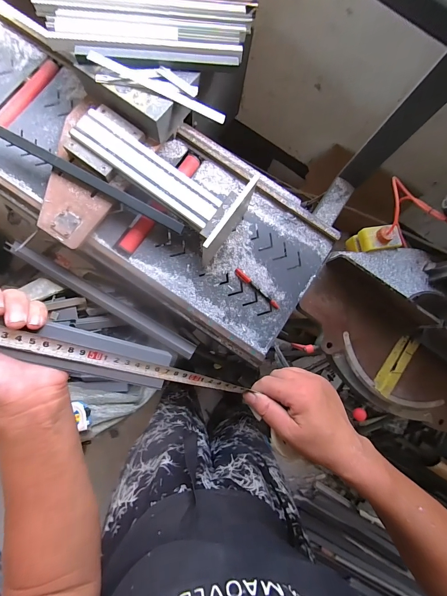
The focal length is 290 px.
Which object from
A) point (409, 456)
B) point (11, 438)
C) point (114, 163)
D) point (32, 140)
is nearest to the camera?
point (11, 438)

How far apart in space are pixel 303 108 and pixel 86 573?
130.5 cm

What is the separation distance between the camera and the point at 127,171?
0.651 m

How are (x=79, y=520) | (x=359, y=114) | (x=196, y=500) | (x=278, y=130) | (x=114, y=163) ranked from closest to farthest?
(x=79, y=520)
(x=196, y=500)
(x=114, y=163)
(x=359, y=114)
(x=278, y=130)

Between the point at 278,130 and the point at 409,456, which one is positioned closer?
the point at 278,130

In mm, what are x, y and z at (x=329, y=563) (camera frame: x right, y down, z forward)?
(452, 1137, 1245)

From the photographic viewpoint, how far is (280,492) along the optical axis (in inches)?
20.18

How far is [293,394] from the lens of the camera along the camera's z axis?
305 mm

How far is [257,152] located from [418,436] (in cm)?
156.1

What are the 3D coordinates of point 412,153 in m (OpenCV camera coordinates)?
(0.658, -0.506, 1.015)

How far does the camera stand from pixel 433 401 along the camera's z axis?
28.49 inches

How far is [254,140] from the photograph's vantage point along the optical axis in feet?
4.673

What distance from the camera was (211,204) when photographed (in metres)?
0.657

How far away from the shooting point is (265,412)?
313 mm

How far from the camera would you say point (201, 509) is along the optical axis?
1.254 feet

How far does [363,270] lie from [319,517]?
47.09 inches

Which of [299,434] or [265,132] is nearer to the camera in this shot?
[299,434]

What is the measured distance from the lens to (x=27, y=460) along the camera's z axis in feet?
0.783

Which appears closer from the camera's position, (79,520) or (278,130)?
(79,520)

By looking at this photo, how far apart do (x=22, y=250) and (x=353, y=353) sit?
869 mm

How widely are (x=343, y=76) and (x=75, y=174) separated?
0.818 m

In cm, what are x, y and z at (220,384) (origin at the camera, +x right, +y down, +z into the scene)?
(-0.3, 9.3, 31.6)

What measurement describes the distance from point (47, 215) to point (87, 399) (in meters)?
0.444
